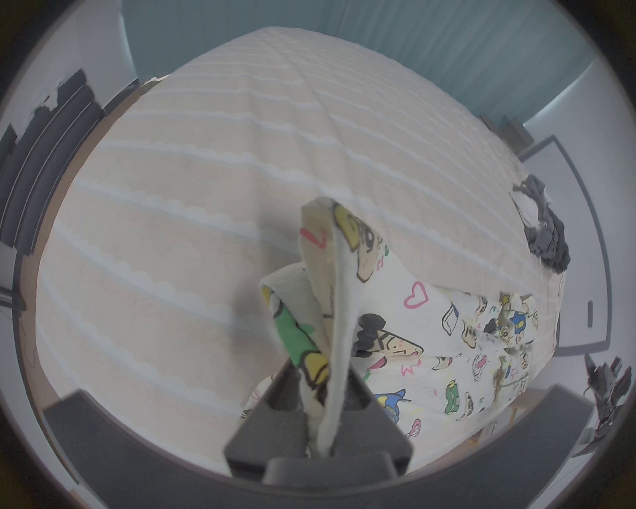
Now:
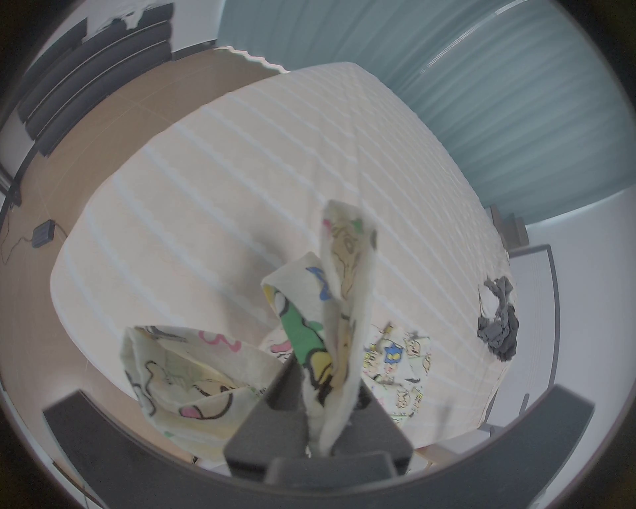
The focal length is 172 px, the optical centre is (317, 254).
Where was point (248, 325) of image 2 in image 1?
[204, 343]
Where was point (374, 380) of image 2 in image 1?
[452, 360]
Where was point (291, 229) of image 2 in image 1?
[231, 173]
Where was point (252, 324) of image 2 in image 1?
[210, 339]
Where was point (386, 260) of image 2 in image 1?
[397, 175]
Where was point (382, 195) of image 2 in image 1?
[355, 106]
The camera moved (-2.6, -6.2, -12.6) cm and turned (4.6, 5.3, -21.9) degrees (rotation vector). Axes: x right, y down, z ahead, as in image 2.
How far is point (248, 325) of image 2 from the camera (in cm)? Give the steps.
In image 1: (204, 343)
Lens distortion: too large to triangulate
Depth by eye ≈ 22.8 cm
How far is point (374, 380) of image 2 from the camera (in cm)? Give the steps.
In image 1: (452, 360)
Lens distortion: too large to triangulate
Depth by eye ≈ 25.9 cm
